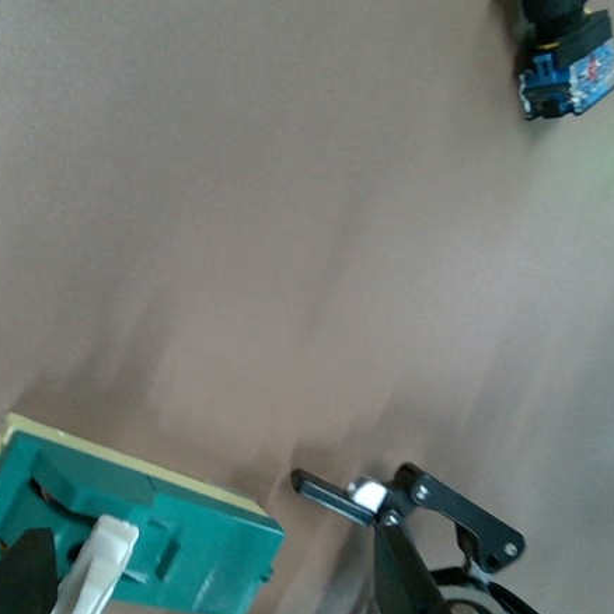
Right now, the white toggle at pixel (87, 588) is 39 millimeters from the gripper tips.
